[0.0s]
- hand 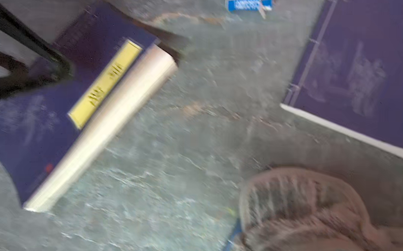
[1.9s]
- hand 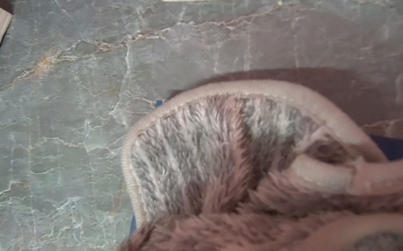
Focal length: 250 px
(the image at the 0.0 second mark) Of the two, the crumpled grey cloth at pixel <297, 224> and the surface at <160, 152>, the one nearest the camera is the crumpled grey cloth at pixel <297, 224>.
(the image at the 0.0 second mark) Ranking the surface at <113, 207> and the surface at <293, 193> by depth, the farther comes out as the surface at <113, 207>.
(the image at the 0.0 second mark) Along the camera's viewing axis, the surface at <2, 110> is 285 mm out.
